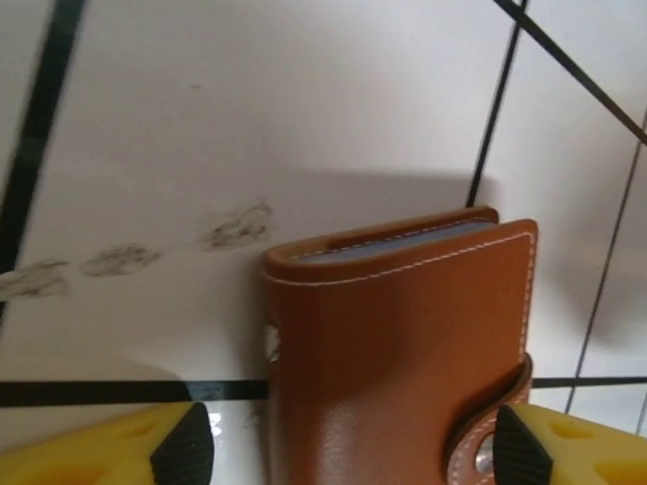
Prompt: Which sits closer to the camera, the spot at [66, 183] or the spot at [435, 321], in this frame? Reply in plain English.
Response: The nearer to the camera, of the spot at [66, 183] and the spot at [435, 321], is the spot at [66, 183].

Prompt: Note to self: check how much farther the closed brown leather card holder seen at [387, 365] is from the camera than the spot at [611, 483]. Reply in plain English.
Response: The offset in depth of the closed brown leather card holder seen at [387, 365] relative to the spot at [611, 483] is 3.1 centimeters.

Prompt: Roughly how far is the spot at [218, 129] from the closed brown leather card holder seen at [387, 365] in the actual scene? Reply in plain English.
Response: The 3D distance between the spot at [218, 129] and the closed brown leather card holder seen at [387, 365] comes to 5.3 centimeters.

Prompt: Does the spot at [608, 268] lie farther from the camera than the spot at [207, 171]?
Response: yes

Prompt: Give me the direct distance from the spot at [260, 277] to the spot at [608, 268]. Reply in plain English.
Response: In the real scene, the spot at [260, 277] and the spot at [608, 268] are separated by 16.2 centimeters, point to point.

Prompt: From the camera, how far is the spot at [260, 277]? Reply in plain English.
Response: From the lens, the spot at [260, 277] is about 9.8 centimeters away.

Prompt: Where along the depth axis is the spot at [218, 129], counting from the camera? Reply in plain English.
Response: The spot at [218, 129] has a depth from the camera of 8.7 centimeters.

